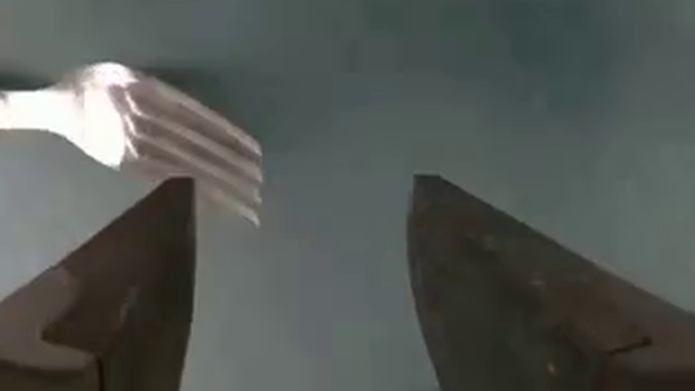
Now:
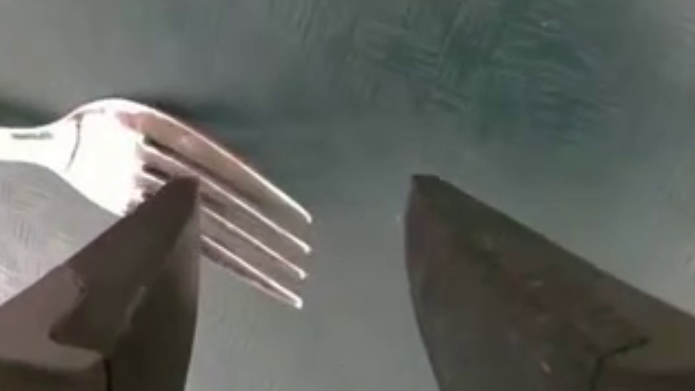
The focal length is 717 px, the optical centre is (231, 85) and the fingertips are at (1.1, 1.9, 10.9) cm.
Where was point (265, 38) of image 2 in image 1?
[256, 8]
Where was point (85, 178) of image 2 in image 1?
[89, 141]
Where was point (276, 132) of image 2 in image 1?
[256, 87]
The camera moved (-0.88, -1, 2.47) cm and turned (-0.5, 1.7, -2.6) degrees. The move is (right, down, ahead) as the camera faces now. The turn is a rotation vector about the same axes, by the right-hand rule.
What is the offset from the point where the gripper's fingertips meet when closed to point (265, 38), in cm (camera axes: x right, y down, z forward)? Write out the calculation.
Same point in image 1: (256, 8)
Lens distortion: small
With the camera's turn undone = (256, 8) rotated by (0.5, -1.7, 2.6) degrees = (238, 2)
Disparity in y = 2 - 38 = -36 px
Pixels from centre = 2 - 85 = -83 px
Depth = (focal length * move down - pixels from centre * move ahead) / disparity = (717 * (-1) - (-83) * 2.47) / (-36) = (-717 - (-205.01)) / (-36) = -511.99 / (-36) = 14.2 cm
Right of the camera = (x - centre x) * depth / focal length = (265 - 231) * 14.2 / 717 = 0.7 cm
Down from the camera = (y - centre y) * depth / focal length = (38 - 85) * 14.2 / 717 = -0.9 cm
From the fingertips = (right, down, depth) - fingertips = (0.7, -0.9, 14.2) - (1.1, 1.9, 10.9) = (-0.4, -2.8, 3.3) cm
Would closing now pinch that exact spot? no
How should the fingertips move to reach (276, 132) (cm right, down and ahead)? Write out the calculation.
Same point in image 1: (256, 87)
Lens distortion: small
With the camera's turn undone = (256, 87) rotated by (0.5, -1.7, 2.6) degrees = (235, 81)
Disparity in y = 81 - 132 = -51 px
Pixels from centre = 81 - 85 = -4 px
Depth = (focal length * move down - pixels from centre * move ahead) / disparity = (717 * (-1) - (-4) * 2.47) / (-51) = (-717 - (-9.88)) / (-51) = -707.12 / (-51) = 13.9 cm
Right of the camera = (x - centre x) * depth / focal length = (276 - 231) * 13.9 / 717 = 0.9 cm
Down from the camera = (y - centre y) * depth / focal length = (132 - 85) * 13.9 / 717 = 0.9 cm
From the fingertips = (right, down, depth) - fingertips = (0.9, 0.9, 13.9) - (1.1, 1.9, 10.9) = (-0.2, -1.0, 3.0) cm
Would closing now pinch that exact spot? no
